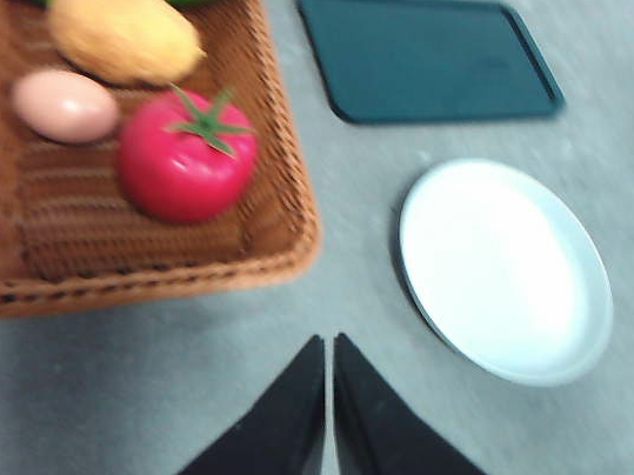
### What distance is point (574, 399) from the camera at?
Roughly 402 mm from the viewpoint.

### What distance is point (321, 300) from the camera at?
Roughly 371 mm from the viewpoint.

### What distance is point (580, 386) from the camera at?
Roughly 409 mm from the viewpoint.

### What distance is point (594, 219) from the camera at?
Roughly 498 mm from the viewpoint.

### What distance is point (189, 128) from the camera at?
Roughly 301 mm from the viewpoint.

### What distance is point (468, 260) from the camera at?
Roughly 424 mm from the viewpoint.

